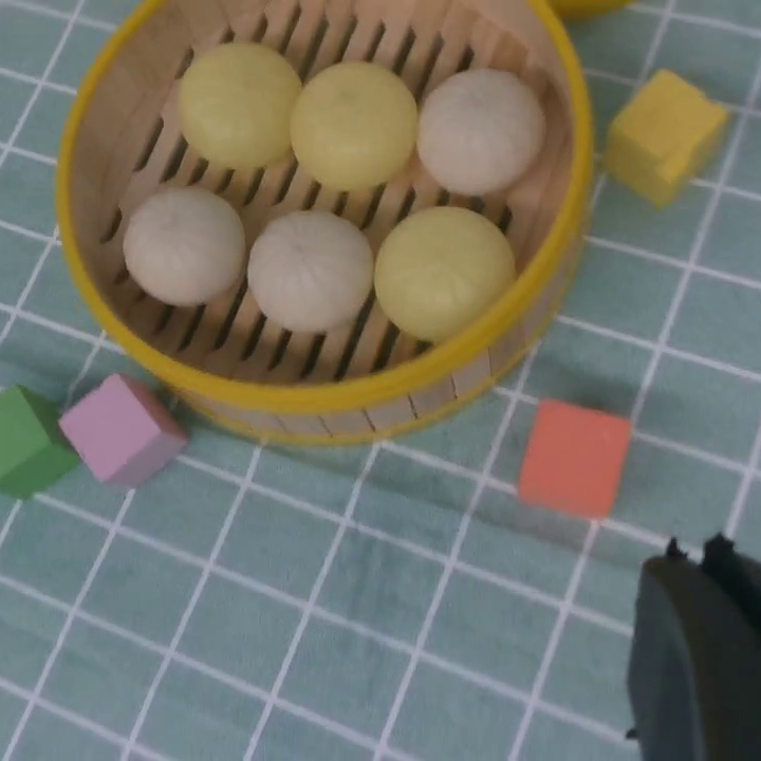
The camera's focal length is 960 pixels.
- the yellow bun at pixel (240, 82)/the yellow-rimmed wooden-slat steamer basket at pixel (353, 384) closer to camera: yellow-rimmed wooden-slat steamer basket
